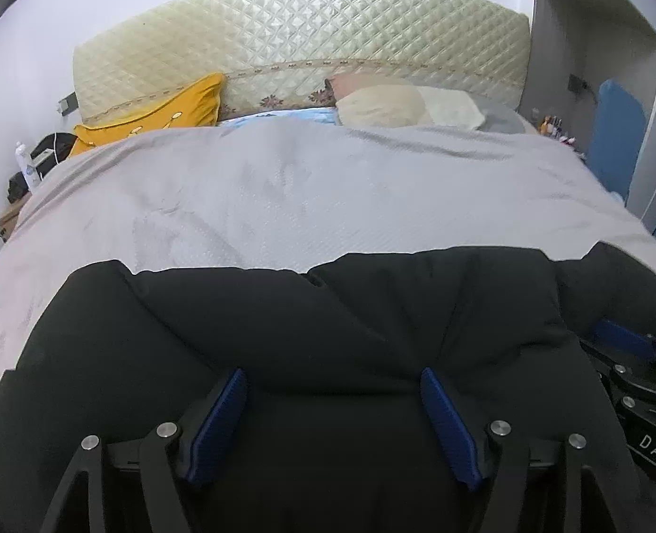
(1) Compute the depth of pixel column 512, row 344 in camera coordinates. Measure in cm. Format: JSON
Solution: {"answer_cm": 11.5}
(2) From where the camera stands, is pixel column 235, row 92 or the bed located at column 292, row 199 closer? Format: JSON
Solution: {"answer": "bed located at column 292, row 199"}
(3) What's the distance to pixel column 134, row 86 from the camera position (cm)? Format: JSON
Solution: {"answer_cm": 70.7}
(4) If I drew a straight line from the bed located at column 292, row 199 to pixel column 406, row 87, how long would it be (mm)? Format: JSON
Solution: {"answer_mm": 583}
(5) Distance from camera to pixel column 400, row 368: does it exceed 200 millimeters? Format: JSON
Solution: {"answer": false}
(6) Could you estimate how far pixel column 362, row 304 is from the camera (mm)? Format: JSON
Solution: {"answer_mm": 127}
